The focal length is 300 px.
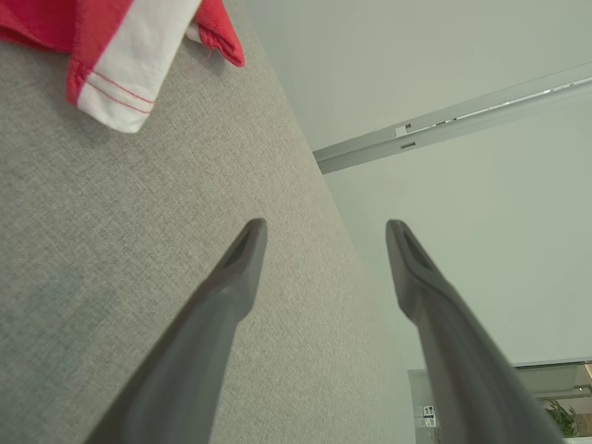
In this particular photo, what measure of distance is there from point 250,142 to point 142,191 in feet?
0.394

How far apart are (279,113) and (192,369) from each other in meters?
0.314

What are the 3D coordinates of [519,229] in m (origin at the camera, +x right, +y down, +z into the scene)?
(0.582, 0.019, 0.739)

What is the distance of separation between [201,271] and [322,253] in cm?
19.3

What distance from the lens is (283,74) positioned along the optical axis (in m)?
0.650

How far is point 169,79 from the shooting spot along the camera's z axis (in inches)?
7.64

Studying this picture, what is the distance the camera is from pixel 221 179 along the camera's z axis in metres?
0.218

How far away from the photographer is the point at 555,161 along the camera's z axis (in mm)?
621

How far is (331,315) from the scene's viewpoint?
338mm

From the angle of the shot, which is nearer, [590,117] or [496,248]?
[590,117]

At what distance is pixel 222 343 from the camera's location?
0.074m

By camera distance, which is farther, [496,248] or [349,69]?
[496,248]

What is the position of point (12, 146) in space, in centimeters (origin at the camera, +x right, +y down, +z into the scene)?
(-11.0, -2.9, 11.8)

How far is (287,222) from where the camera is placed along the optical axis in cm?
29.2

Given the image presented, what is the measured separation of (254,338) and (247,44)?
28.3cm

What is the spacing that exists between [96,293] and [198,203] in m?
0.078

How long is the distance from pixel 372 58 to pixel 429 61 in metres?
0.112

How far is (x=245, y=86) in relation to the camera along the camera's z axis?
27.8cm

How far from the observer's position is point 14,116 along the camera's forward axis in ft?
0.392

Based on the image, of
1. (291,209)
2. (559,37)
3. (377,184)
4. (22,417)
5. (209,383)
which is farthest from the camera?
(377,184)

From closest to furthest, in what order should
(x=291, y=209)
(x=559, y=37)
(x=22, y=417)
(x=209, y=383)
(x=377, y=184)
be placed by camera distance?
(x=209, y=383), (x=22, y=417), (x=291, y=209), (x=559, y=37), (x=377, y=184)

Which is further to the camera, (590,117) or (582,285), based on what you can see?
(582,285)

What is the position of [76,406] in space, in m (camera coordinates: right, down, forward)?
(-0.088, 0.074, 0.124)
